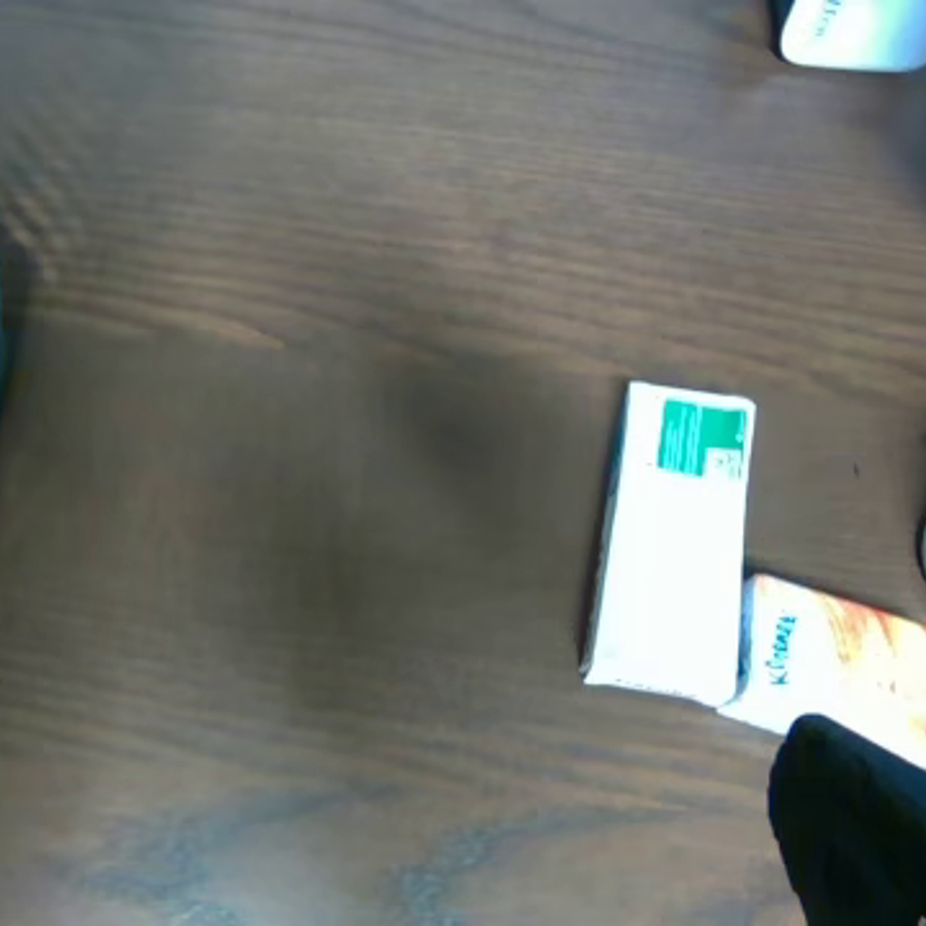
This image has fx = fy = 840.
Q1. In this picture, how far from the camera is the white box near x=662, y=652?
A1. approximately 30.0 cm

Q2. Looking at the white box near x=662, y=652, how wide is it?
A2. approximately 5.2 cm

